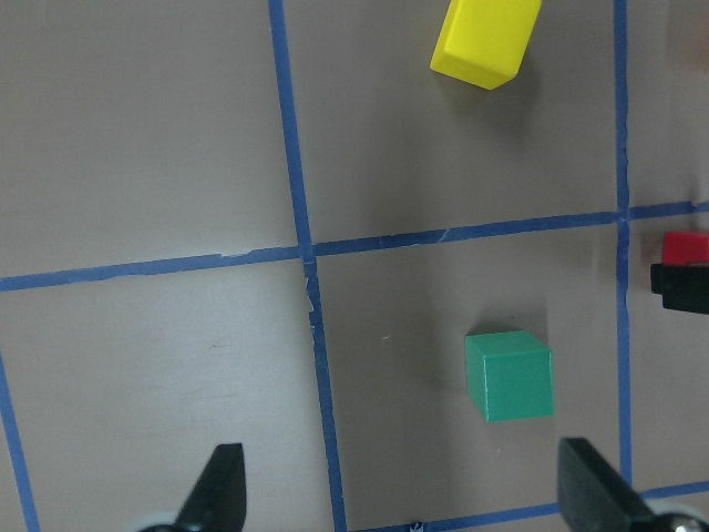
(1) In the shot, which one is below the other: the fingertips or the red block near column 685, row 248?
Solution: the fingertips
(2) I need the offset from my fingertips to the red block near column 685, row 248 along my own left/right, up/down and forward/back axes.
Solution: 236 mm to the right / 47 mm up / 233 mm forward
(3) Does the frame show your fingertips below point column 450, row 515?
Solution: no
